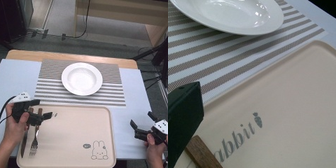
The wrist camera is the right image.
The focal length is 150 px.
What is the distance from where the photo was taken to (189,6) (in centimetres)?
25.0

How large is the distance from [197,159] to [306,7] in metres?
0.508

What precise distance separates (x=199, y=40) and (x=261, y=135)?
0.581 feet

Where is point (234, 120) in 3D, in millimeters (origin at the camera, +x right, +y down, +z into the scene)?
(-20, 42, 178)

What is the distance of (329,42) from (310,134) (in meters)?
0.276

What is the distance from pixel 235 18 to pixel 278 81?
170mm

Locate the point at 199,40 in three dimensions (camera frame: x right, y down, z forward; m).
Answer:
(-0.083, -0.069, 0.251)

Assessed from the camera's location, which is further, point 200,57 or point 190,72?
point 200,57

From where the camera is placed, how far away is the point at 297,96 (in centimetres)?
22.7

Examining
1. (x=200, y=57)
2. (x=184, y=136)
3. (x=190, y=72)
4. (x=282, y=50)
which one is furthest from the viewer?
(x=282, y=50)

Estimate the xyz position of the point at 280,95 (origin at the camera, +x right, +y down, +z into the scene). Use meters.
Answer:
(0.041, 0.016, 0.219)

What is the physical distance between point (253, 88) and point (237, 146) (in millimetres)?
80

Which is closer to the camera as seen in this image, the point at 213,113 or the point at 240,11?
the point at 213,113

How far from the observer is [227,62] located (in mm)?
238

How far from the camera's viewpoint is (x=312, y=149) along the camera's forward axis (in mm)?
181

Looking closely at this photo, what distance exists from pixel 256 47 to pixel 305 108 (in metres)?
0.136

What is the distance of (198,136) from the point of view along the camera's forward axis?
14.9 centimetres

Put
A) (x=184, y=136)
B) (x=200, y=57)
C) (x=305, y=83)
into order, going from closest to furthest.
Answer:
(x=184, y=136)
(x=200, y=57)
(x=305, y=83)

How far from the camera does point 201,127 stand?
16.4 cm

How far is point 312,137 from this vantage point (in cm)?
19.0

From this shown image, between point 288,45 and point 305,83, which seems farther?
point 288,45

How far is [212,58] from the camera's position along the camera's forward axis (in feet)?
0.768

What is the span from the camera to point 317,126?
0.202m
